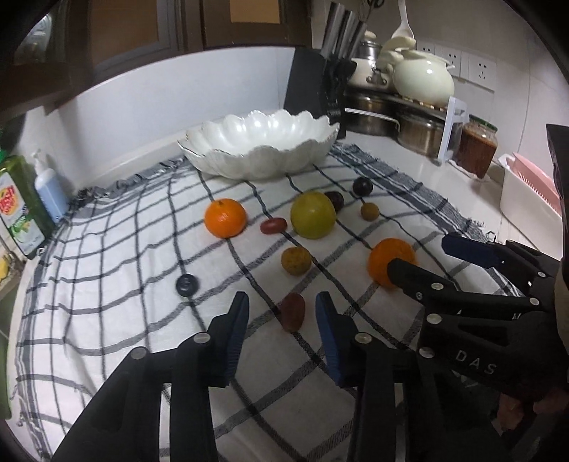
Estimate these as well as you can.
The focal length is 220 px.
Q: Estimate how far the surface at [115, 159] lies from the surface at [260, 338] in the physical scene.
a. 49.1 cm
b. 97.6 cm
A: a.
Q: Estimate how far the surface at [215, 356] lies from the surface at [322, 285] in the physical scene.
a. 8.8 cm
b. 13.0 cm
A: b.
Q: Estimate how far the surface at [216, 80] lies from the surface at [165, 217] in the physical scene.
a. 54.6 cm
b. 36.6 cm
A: b.
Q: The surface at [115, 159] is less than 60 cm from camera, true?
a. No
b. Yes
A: b.
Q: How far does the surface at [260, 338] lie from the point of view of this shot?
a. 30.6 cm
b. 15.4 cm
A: b.
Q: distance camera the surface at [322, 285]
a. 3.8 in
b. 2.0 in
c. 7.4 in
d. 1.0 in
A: c.
